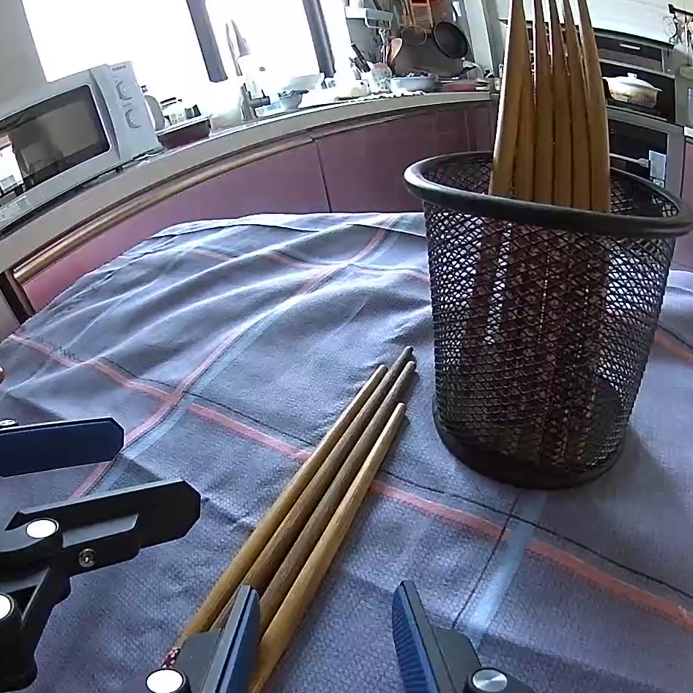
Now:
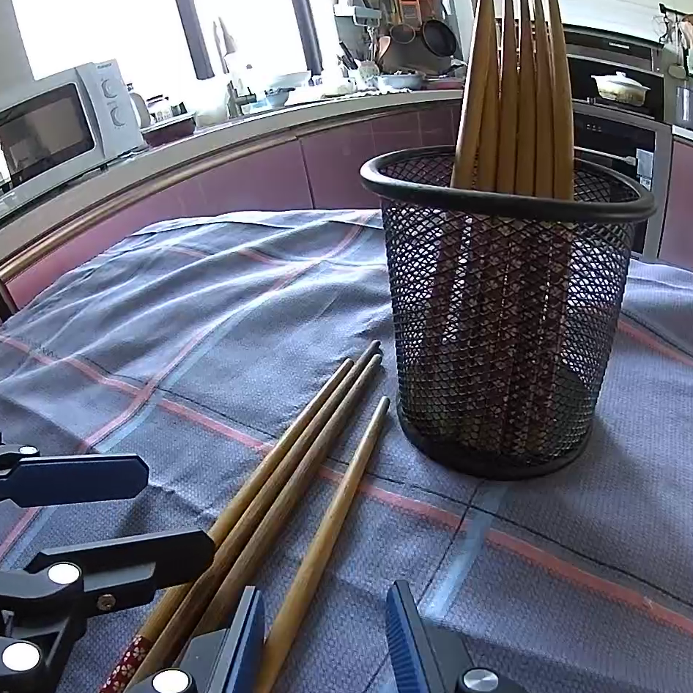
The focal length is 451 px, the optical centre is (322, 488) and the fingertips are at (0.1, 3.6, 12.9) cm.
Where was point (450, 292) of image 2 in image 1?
[488, 303]
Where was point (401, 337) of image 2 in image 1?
[442, 345]
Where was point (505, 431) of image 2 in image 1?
[546, 440]
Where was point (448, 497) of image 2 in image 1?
[489, 507]
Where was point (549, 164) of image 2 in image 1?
[586, 173]
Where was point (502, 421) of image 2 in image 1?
[543, 431]
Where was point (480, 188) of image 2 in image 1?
[519, 196]
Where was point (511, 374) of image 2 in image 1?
[552, 385]
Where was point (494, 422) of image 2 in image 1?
[535, 432]
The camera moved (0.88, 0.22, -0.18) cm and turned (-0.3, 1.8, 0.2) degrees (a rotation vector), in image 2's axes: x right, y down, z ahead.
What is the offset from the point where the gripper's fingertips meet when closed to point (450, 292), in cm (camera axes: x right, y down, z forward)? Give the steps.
Same point in image 1: (488, 303)
Lens distortion: too large to triangulate
Estimated depth: about 11.0 cm
Right of the camera: about 3.4 cm
Down from the camera: about -5.3 cm
Offset = (right, down, depth) - fingertips = (3.4, -5.3, 11.0) - (0.1, 3.6, 12.9) = (3.3, -8.9, -1.9) cm
Between the fingers? no
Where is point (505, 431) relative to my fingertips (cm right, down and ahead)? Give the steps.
Same point in image 1: (546, 440)
Lens distortion: too large to triangulate
Estimated depth: about 13.6 cm
Right of the camera: about 5.9 cm
Down from the camera: about -1.8 cm
Offset = (right, down, depth) - fingertips = (5.9, -1.8, 13.6) - (0.1, 3.6, 12.9) = (5.8, -5.4, 0.7) cm
Between the fingers? no
